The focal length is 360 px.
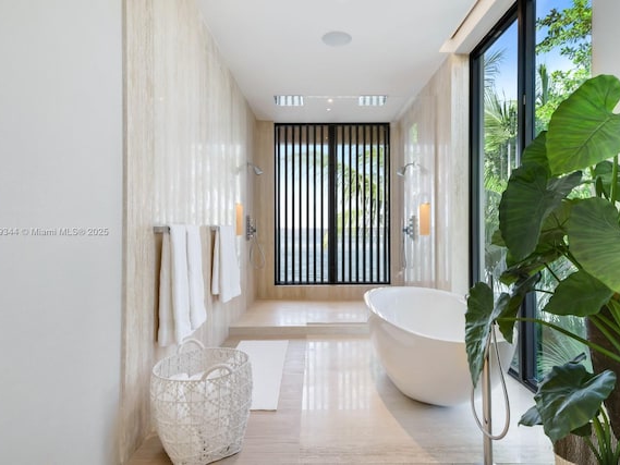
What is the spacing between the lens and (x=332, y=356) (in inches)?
125

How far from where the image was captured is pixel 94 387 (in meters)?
1.55

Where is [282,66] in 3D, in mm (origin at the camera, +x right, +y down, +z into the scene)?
(-265, -1628, 3580)

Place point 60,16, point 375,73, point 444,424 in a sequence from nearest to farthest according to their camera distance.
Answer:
1. point 60,16
2. point 444,424
3. point 375,73

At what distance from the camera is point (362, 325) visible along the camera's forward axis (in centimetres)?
374

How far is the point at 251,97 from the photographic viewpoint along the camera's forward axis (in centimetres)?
439

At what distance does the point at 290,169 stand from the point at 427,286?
2.57 m

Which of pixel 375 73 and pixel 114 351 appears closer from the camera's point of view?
pixel 114 351

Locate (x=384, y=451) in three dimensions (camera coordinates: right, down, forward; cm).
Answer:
(38, 111, 183)

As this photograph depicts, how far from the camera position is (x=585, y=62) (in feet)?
6.21

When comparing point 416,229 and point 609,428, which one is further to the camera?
point 416,229

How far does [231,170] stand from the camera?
3.84 meters

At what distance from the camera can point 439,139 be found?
352 cm

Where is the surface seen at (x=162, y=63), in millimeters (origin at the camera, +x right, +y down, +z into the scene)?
(-864, -994, 2159)

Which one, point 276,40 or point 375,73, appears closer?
point 276,40

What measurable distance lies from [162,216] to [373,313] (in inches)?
58.2

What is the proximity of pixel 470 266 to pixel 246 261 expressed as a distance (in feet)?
8.58

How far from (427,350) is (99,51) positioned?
2.16m

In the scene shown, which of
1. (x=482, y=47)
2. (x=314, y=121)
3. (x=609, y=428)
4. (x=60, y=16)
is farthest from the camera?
(x=314, y=121)

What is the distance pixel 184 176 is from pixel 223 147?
1.11m

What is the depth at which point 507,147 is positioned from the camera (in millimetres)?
2670

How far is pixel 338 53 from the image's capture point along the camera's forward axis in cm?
329

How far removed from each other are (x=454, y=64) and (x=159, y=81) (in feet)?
8.27
